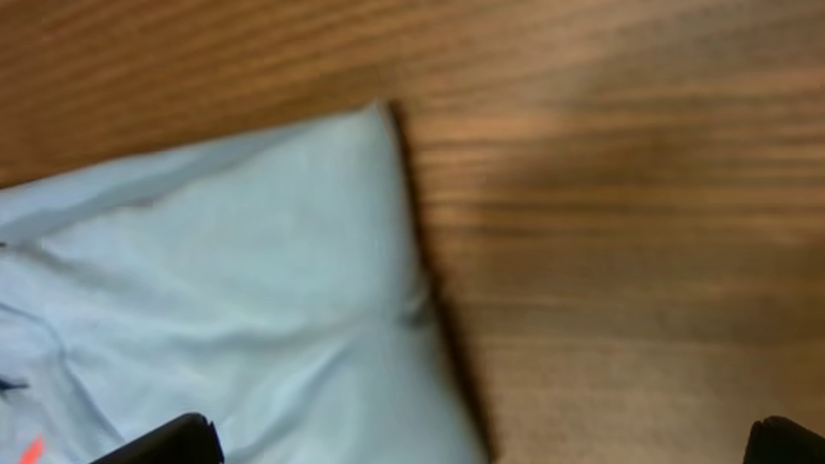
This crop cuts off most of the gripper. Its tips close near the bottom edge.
Measured sideways from the fingers, the position of the grey garment at (202, 285) is 4.6in to the left.
The camera is separated from the grey garment at (202, 285) by 9.2in.
